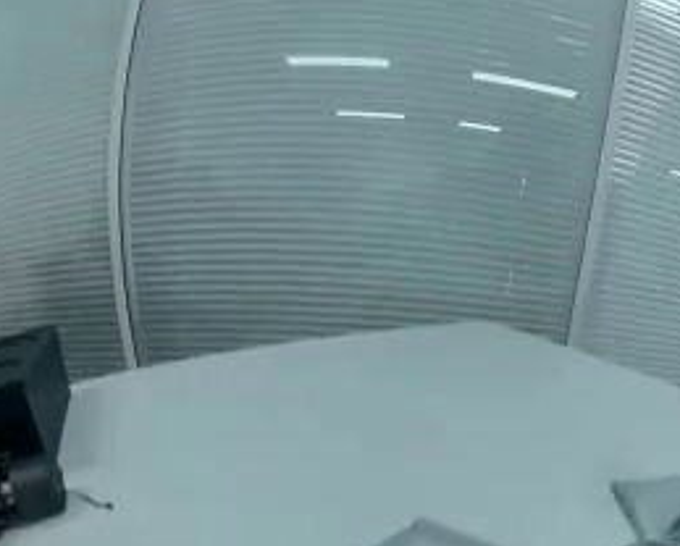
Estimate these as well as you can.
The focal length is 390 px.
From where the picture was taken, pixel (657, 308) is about 76.1cm away.
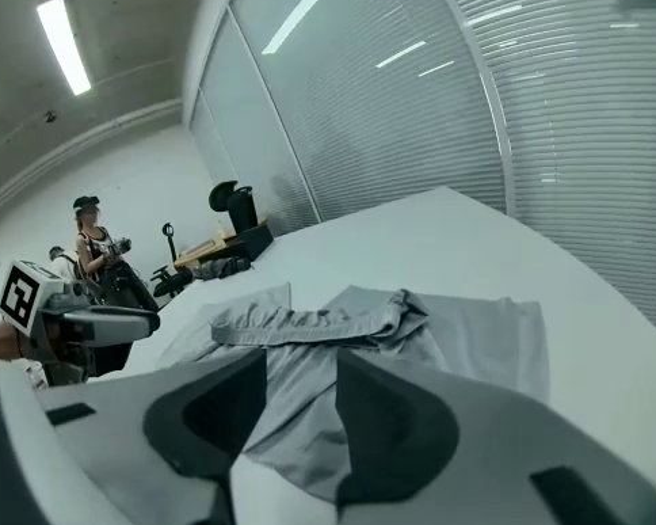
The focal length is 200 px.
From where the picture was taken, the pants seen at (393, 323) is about 18.1cm away.
